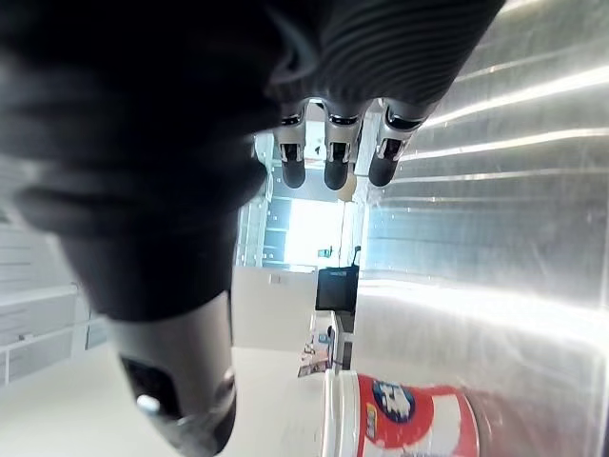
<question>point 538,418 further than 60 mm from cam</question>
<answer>yes</answer>
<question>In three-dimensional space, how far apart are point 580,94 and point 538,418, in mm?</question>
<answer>163 mm</answer>
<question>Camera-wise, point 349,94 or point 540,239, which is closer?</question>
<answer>point 349,94</answer>
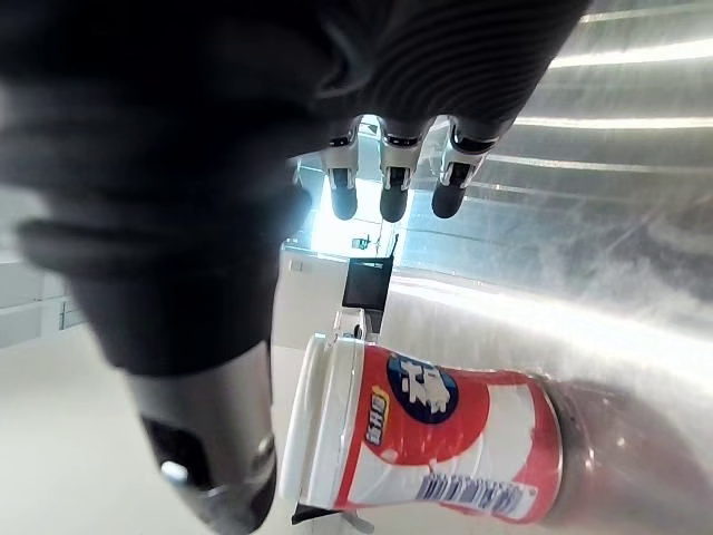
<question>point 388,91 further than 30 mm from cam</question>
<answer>yes</answer>
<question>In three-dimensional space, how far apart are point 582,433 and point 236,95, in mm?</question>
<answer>158 mm</answer>
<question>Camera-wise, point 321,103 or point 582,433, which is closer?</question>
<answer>point 321,103</answer>
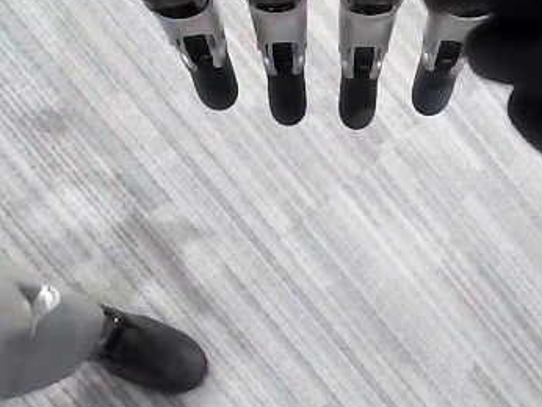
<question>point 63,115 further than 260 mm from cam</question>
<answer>yes</answer>
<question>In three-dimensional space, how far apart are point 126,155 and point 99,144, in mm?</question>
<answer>31 mm</answer>
